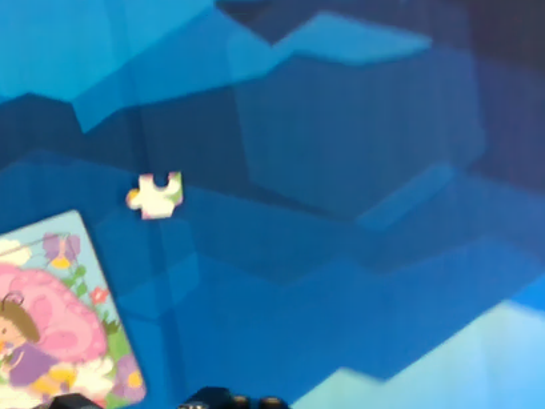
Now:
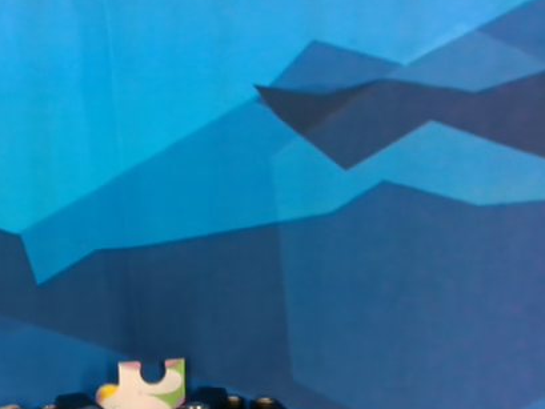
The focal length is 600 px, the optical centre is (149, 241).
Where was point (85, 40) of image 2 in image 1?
out of view
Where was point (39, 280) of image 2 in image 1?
[84, 130]
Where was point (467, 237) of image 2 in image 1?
[350, 83]
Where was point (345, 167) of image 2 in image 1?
[271, 44]
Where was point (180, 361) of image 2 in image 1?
[177, 177]
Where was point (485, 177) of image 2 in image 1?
[358, 44]
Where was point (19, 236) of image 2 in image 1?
[70, 103]
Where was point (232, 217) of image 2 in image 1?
[204, 81]
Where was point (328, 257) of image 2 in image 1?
[265, 103]
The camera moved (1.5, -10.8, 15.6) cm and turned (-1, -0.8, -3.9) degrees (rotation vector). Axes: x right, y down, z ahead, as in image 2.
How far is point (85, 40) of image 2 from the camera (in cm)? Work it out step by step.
In image 1: out of view, so can't triangulate
Depth by eye ~ 26.2 cm
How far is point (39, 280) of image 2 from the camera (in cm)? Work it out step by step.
In image 1: (84, 130)
Lens distortion: small
Without the rotation = (84, 130) rotated by (1, 0.8, 3.9) degrees = (100, 115)
Shift in y = 115 - 280 = -165 px
Pixels from centre = 115 - 241 = -126 px
Depth = (focal length * move down - pixels from centre * move ahead) / shift = (600 * (-10.8) - (-126) * 15.6) / (-165) = (-6480 - (-1965.6)) / (-165) = -4514.4 / (-165) = 27.4 cm
